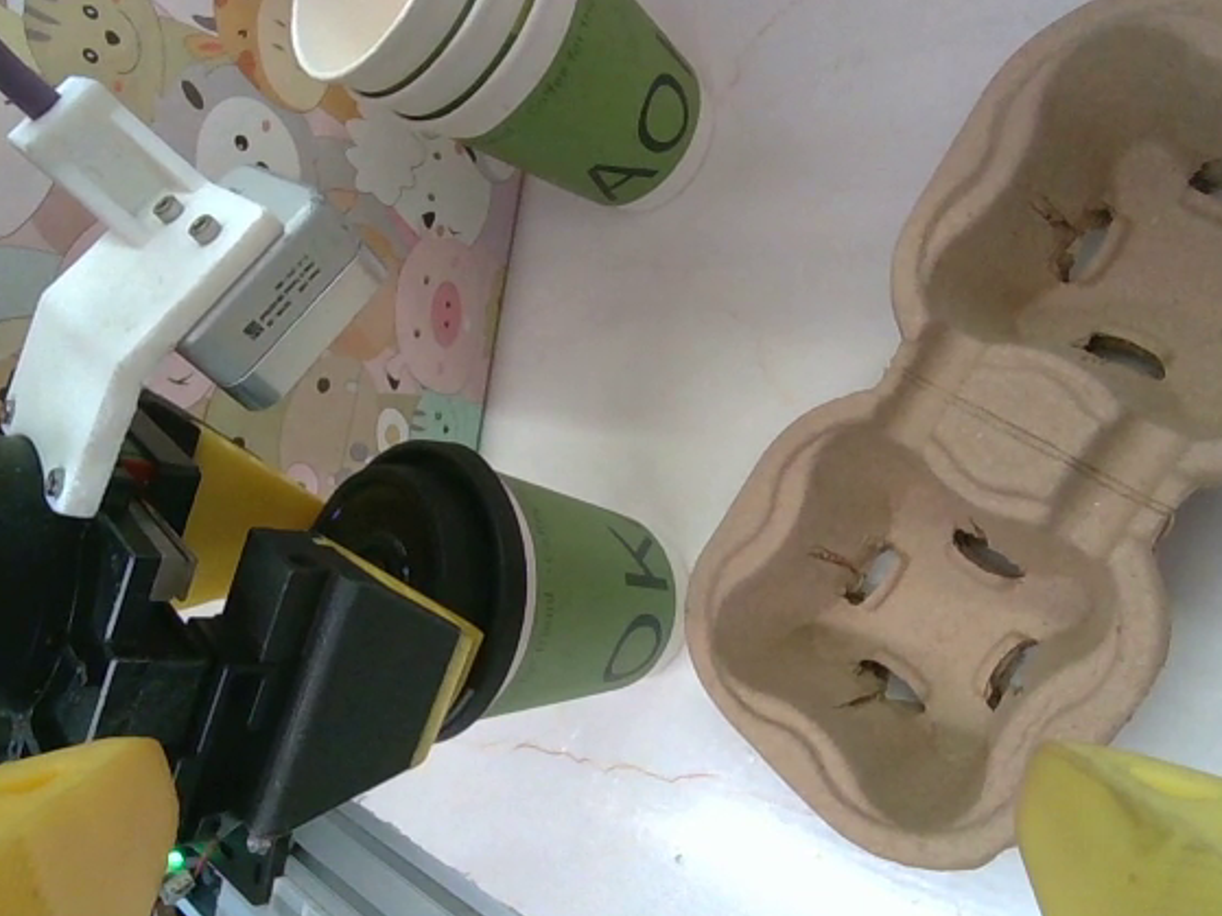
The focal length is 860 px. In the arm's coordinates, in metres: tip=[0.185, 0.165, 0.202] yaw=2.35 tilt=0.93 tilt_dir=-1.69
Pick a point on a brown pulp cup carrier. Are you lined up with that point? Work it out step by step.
Brown pulp cup carrier: at (930, 597)
Going straight down, the gripper lands at: (991, 721)
Error right in the image ≈ -0.023 m
Error up in the image ≈ 0.032 m
Image right, in the arm's axes = (cos(yaw), sin(yaw)) = (cos(2.35), sin(2.35)) = (-0.703, 0.711)
Image up, in the arm's axes = (-sin(yaw), cos(yaw)) = (-0.711, -0.703)
Move = error right * image right + error up * image up = -0.023 * (-0.703, 0.711) + 0.032 * (-0.711, -0.703) = (-0.007, -0.039) m
Target = tip + move = (0.185, 0.165) + (-0.007, -0.039) = (0.178, 0.126) m
Distance to move = sqrt((-0.007)^2 + (-0.039)^2) = 0.040 m
Lined up (within 0.02 m)? 0.040 >= 0.02, so no
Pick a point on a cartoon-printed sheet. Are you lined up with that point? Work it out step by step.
Cartoon-printed sheet: at (182, 29)
Going straight down, the gripper lands at: (991, 721)
Error right in the image ≈ -0.201 m
Error up in the image ≈ 0.221 m
Image right, in the arm's axes = (cos(yaw), sin(yaw)) = (cos(2.35), sin(2.35)) = (-0.703, 0.711)
Image up, in the arm's axes = (-sin(yaw), cos(yaw)) = (-0.711, -0.703)
Move = error right * image right + error up * image up = -0.201 * (-0.703, 0.711) + 0.221 * (-0.711, -0.703) = (-0.016, -0.298) m
Target = tip + move = (0.185, 0.165) + (-0.016, -0.298) = (0.169, -0.133) m
Distance to move = sqrt((-0.016)^2 + (-0.298)^2) = 0.298 m
Lined up (within 0.02 m)? 0.298 >= 0.02, so no
